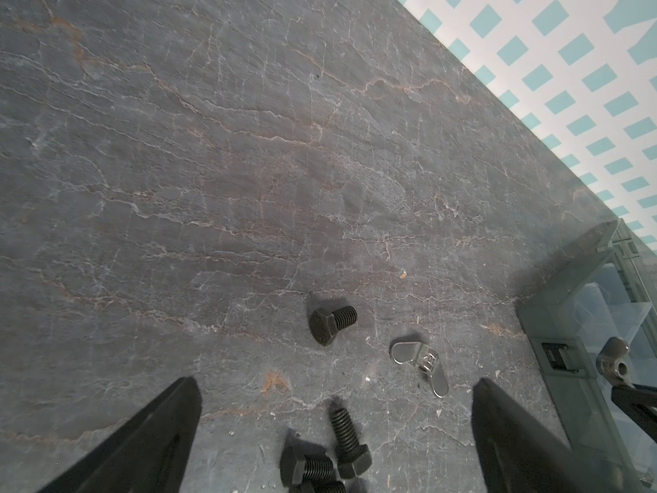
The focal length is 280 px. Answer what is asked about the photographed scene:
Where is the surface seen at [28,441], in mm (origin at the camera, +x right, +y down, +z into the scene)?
(-140, 85, 134)

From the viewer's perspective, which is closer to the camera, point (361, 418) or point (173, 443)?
point (173, 443)

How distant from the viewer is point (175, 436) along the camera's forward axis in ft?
0.30

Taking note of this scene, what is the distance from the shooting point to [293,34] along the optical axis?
263 millimetres

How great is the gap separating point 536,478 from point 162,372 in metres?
0.17

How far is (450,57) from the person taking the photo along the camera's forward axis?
1.262 ft

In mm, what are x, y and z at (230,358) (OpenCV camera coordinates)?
(-62, 66, 178)

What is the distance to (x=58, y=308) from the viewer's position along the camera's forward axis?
0.486ft

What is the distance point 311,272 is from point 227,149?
10.9 centimetres

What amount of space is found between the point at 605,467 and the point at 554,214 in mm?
294

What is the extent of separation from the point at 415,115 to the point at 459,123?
0.08 meters

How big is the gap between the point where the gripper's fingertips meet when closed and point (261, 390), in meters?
0.10

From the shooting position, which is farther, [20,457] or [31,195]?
[31,195]

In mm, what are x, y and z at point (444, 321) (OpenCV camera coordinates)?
(112, 67, 265)

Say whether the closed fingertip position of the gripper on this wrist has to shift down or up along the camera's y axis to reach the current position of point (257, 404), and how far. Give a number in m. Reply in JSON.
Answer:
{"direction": "down", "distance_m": 0.046}

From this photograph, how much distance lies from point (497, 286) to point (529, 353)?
0.08 meters

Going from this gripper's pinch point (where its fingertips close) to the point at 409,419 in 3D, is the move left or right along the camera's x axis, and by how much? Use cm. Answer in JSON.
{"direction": "right", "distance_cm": 6.4}

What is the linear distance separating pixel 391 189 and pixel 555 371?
0.831 feet

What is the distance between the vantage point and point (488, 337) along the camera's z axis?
28.7 cm

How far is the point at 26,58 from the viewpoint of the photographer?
16.5cm

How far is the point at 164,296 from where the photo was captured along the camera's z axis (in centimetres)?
17.0

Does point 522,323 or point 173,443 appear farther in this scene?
point 522,323

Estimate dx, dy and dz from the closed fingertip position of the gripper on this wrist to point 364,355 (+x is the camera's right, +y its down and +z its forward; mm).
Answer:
(28, 32, 124)

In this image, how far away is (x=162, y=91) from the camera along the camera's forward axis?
196mm

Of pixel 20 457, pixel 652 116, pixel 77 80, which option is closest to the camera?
pixel 20 457

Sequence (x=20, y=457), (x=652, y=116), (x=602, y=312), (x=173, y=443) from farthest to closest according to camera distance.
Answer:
(x=652, y=116) > (x=602, y=312) > (x=20, y=457) > (x=173, y=443)

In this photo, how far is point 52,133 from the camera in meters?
0.16
